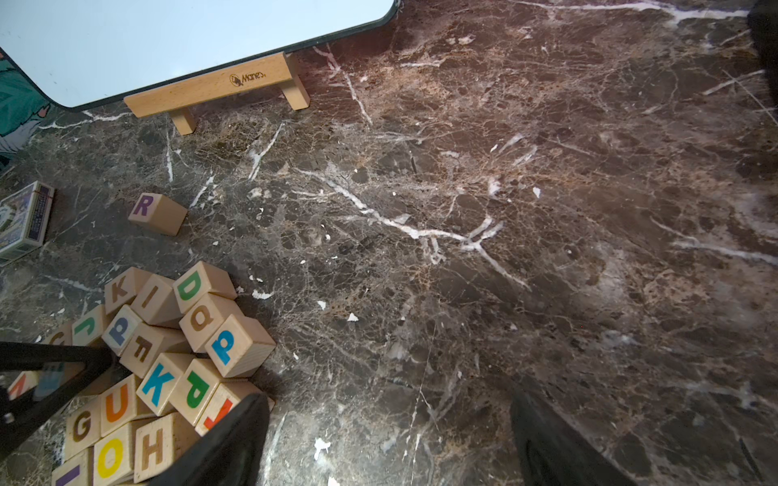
Input: By how much, and which way, is the whiteboard near (x=95, y=51) off to the side of the gripper? I need it in centimeters.
Output: Left by 29.4 centimeters
Input: Forward distance along the approach axis, fingertips to the block near (x=241, y=345)? I need it in centimeters.
Output: 7.7 centimeters
Input: Relative to the gripper, how far over to the left or right is the block near (x=241, y=345)? I need it in centimeters.
Output: Left by 10.0 centimeters
Input: How much does the wrist need to advance for the fingertips to be even with the wooden easel near (x=274, y=69)? I need it in centimeters.
Output: 23.1 centimeters
Input: What forward advance puts the fingertips level with the whiteboard near (x=95, y=51)? I need it in centimeters.
Output: 26.3 centimeters
Input: Shift the hand to face the wooden easel near (x=274, y=69): how much over and up or down? I need it in centimeters.
Output: Left by 10.5 centimeters and up by 11.4 centimeters
